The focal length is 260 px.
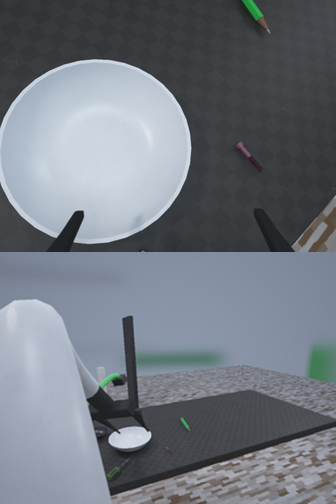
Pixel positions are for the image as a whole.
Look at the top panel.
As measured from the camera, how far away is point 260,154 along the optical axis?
26.4cm

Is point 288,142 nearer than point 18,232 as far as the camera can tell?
No

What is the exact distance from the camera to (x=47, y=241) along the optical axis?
0.677 feet

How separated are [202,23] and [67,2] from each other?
147 millimetres

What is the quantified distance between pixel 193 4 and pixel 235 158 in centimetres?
18.4

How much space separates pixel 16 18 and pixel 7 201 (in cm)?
17.4

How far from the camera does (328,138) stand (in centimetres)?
28.5

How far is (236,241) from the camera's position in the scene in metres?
0.233

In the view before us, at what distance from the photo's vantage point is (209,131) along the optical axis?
0.261m

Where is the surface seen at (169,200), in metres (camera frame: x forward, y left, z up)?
(0.199, -0.001, -0.057)

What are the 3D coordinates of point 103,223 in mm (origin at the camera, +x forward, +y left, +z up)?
(200, 48, -74)

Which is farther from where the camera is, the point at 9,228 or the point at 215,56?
the point at 215,56

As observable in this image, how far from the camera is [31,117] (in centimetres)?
21.3

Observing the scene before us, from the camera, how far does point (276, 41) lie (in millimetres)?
313

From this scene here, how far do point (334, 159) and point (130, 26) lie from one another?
25.8cm

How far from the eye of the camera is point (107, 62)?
0.225 m
